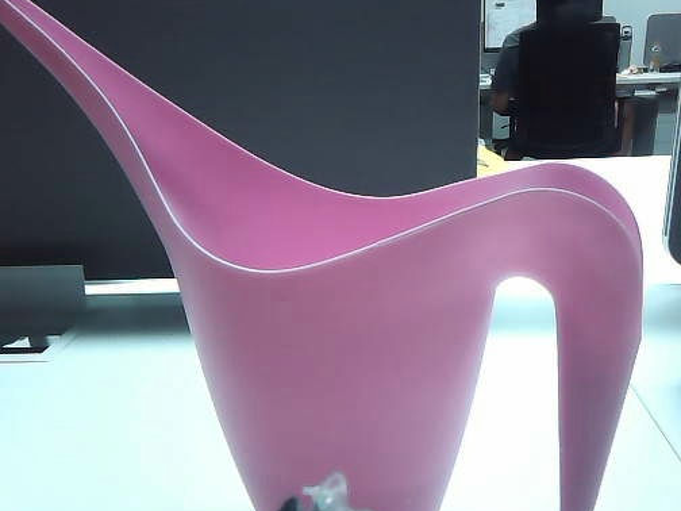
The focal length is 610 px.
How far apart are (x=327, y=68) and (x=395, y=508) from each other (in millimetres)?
431

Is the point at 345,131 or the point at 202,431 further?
the point at 345,131

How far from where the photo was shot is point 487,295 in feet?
0.794

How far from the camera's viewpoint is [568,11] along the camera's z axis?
271.3 centimetres

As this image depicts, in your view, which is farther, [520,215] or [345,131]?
[345,131]

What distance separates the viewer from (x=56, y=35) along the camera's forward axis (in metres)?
0.318

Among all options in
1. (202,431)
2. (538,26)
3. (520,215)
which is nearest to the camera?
(520,215)

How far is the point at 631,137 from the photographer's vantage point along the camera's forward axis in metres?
3.439

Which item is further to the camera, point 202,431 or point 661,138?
point 661,138

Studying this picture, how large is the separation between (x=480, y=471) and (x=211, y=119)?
0.412 metres

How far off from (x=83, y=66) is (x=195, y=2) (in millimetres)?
297

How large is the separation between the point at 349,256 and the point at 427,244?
29 millimetres

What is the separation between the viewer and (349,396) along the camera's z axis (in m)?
0.247

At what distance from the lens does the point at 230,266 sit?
238 millimetres

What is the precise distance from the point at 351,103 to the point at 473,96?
0.117 meters

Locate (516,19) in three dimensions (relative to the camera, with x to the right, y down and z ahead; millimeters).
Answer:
(1012, -1352, 3529)

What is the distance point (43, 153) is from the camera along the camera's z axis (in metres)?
0.649

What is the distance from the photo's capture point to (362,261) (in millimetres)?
221

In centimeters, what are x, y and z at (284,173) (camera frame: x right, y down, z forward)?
(-3.0, -4.4, 33.3)

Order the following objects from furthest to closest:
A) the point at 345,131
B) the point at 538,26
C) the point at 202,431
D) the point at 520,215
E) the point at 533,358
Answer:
1. the point at 538,26
2. the point at 345,131
3. the point at 533,358
4. the point at 202,431
5. the point at 520,215

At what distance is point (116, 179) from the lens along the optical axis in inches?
25.56

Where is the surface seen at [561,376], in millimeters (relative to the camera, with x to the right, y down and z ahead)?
(91, 50, 251)

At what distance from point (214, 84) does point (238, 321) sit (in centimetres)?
41.1
